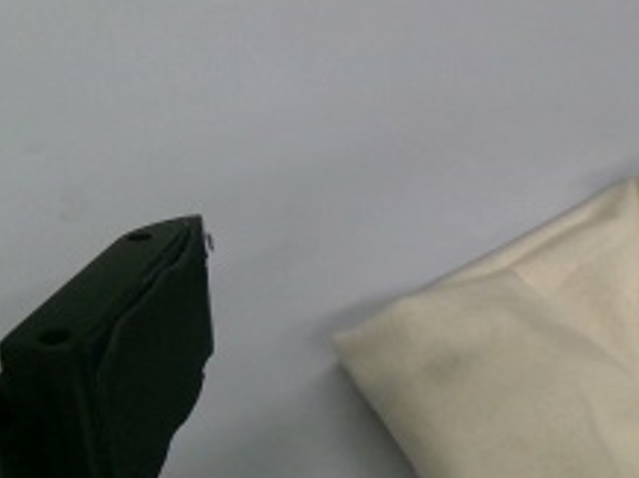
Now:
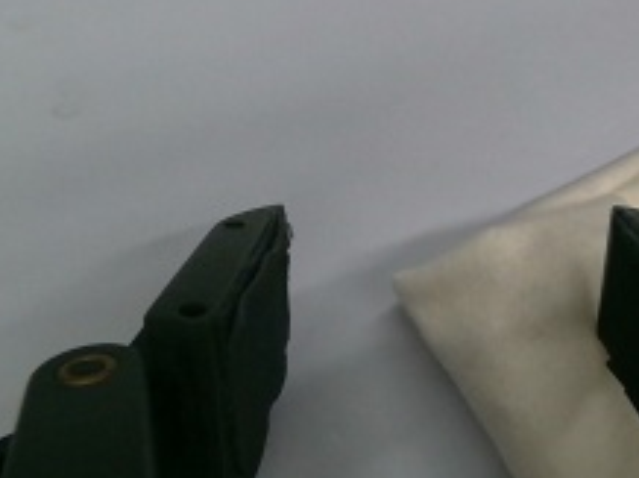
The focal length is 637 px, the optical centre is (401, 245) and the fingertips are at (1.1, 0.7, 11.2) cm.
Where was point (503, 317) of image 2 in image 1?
[415, 365]
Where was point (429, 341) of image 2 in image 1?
[361, 388]
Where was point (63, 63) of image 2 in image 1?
[66, 174]
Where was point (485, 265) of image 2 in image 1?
[402, 326]
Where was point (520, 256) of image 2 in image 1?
[433, 319]
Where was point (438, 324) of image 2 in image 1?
[367, 373]
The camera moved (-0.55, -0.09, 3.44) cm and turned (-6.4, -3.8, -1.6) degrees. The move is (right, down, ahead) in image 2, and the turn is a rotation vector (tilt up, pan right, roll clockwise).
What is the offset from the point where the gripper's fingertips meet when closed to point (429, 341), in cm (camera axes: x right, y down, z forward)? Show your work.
Match in image 1: (361, 388)
Lens distortion: small
Corrected for the turn = (361, 388) rotated by (6.4, 3.8, 1.6) degrees = (401, 314)
Disparity in x = 401 − 429 = -28 px
Pixels from centre = 401 − 401 = 0 px
Depth = (focal length × move right − pixels from centre × move ahead) ÷ disparity = (637 × (-0.55) − 0 × 3.44) ÷ (-28) = (-350.35 − 0) ÷ (-28) = -350.35 ÷ (-28) = 12.5 cm
Right of the camera = (x − centre x) × depth ÷ focal length = (429 − 401) × 12.5 ÷ 637 = 0.5 cm
Down from the camera = (y − centre y) × depth ÷ focal length = (341 − 245) × 12.5 ÷ 637 = 1.9 cm
Offset = (right, down, depth) − fingertips = (0.5, 1.9, 12.5) − (1.1, 0.7, 11.2) = (-0.6, 1.2, 1.3) cm
Would the fingertips close on that exact spot? maybe
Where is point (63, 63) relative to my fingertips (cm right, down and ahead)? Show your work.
Match in image 1: (66, 174)
Lens distortion: small
Corrected for the turn = (66, 174) rotated by (6.4, 3.8, 1.6) degrees = (115, 95)
Disparity in x = 115 − 63 = 52 px
Pixels from centre = 115 − 401 = -286 px
Depth = (focal length × move right − pixels from centre × move ahead) ÷ disparity = (637 × (-0.55) − (-286) × 3.44) ÷ 52 = (-350.35 − (-983.84)) ÷ 52 = 633.49 ÷ 52 = 12.2 cm
Right of the camera = (x − centre x) × depth ÷ focal length = (63 − 401) × 12.2 ÷ 637 = -6.5 cm
Down from the camera = (y − centre y) × depth ÷ focal length = (63 − 245) × 12.2 ÷ 637 = -3.5 cm
Offset = (right, down, depth) − fingertips = (-6.5, -3.5, 12.2) − (1.1, 0.7, 11.2) = (-7.6, -4.2, 1.0) cm
Would the fingertips close on that exact spot? no
